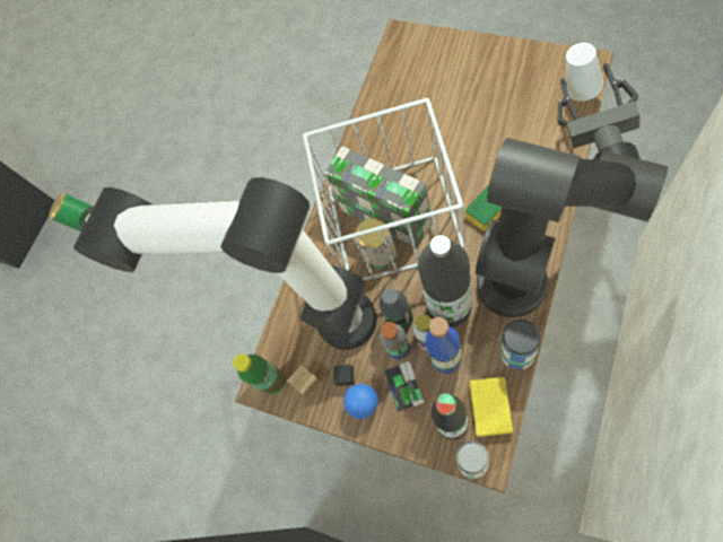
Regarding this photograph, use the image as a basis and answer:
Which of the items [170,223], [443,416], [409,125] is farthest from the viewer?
[409,125]

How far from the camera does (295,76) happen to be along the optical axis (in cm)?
270.5

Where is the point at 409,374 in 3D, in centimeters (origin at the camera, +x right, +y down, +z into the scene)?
(9.5, 20.4, 117.4)

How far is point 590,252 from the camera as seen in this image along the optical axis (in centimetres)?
214.4

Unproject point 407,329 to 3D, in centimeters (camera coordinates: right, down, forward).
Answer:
(9.3, 11.8, 120.8)

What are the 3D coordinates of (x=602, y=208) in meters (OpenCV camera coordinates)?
(0.448, -0.116, 1.087)

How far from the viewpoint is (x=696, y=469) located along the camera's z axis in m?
0.907

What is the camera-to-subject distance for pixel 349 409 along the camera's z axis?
1117 millimetres

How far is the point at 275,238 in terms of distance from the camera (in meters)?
0.798

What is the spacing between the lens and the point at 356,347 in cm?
120.5

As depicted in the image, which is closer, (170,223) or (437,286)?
(170,223)

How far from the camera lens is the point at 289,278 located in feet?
3.036

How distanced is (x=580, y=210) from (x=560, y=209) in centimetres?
144.7

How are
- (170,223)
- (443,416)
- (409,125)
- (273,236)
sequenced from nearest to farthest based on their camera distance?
(273,236) → (170,223) → (443,416) → (409,125)

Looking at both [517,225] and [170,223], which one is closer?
[170,223]

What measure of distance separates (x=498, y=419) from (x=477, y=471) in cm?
15.3

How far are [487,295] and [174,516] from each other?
150.4 cm

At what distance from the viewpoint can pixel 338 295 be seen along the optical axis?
3.424 ft

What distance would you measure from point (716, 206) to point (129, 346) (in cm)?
204.8

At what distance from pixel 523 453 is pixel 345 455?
1.967 ft

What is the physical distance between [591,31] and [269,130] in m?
1.446

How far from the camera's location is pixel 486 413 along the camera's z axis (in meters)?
1.096

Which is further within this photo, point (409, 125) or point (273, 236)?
point (409, 125)
